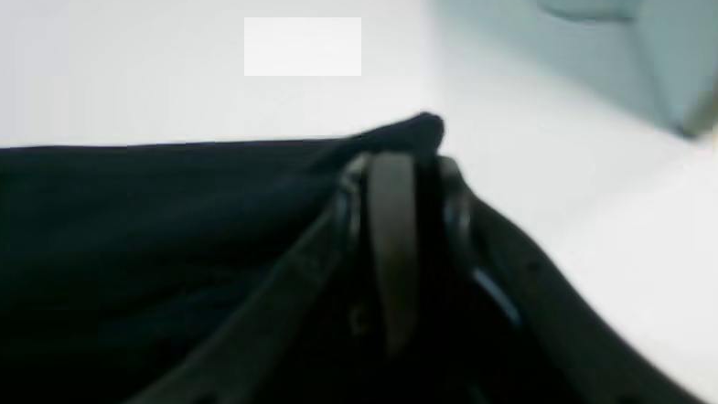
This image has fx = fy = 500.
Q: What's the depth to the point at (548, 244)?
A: That's 21.6 cm.
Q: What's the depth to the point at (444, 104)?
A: That's 26.7 cm.
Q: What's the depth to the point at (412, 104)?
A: That's 26.7 cm.
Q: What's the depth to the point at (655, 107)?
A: That's 26.3 cm.
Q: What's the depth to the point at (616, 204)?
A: That's 22.7 cm.
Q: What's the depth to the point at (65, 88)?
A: That's 27.8 cm.
